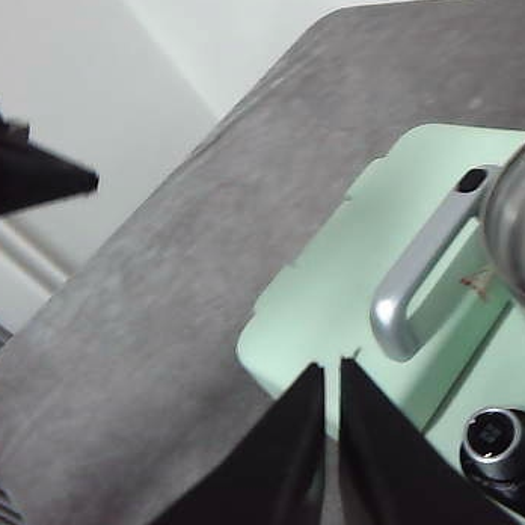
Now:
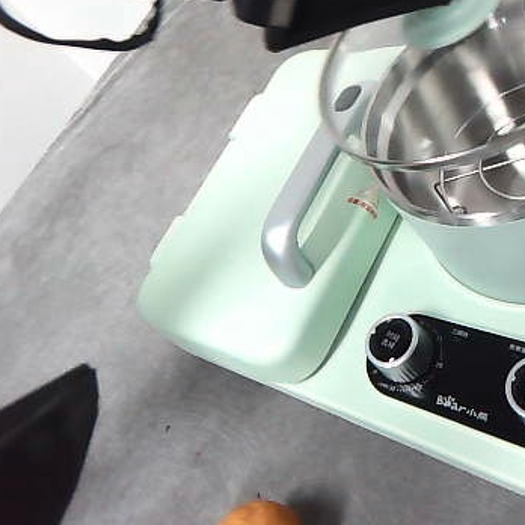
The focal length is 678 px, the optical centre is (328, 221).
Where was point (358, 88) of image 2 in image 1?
[483, 172]
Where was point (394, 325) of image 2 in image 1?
[496, 418]
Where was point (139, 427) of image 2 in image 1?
hidden
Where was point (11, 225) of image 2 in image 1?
[124, 244]
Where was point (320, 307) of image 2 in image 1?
[420, 384]
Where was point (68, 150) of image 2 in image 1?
[186, 180]
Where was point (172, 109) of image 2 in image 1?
[289, 156]
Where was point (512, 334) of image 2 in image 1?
out of view
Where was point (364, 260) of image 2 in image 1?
[469, 343]
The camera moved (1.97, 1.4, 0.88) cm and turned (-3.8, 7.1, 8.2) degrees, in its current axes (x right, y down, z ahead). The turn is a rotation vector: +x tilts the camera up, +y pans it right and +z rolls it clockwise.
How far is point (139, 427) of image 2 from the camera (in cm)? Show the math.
Same point in image 1: hidden, so can't triangulate
Estimated depth ≈ 54.4 cm
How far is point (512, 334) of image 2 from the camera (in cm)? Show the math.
Same point in image 1: out of view, so can't triangulate
Estimated depth ≈ 36.0 cm
